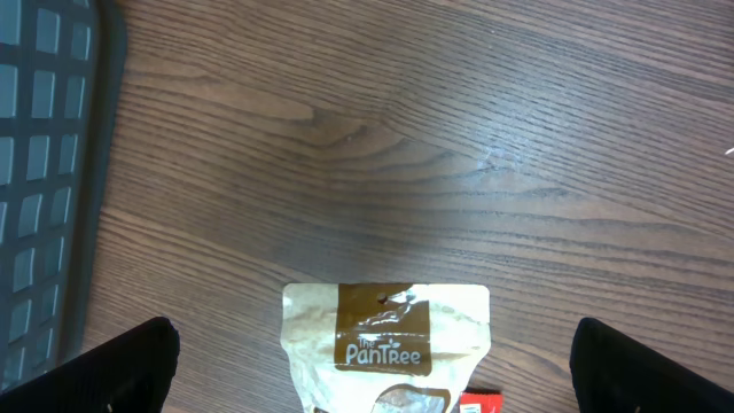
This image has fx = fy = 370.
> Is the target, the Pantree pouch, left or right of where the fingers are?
Right
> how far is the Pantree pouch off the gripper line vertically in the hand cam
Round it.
5 inches down
